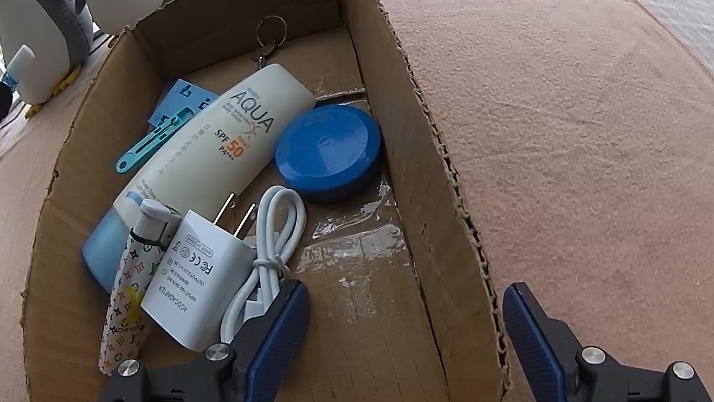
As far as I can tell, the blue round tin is 14.1 cm from the camera.
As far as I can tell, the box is 8.6 cm from the camera.
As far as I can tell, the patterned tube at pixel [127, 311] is 9.5 cm from the camera.
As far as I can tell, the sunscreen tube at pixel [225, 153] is 13.3 cm from the camera.
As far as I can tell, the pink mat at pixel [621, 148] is 15.9 cm from the camera.
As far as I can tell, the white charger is 10.1 cm from the camera.
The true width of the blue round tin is 4.7 cm.
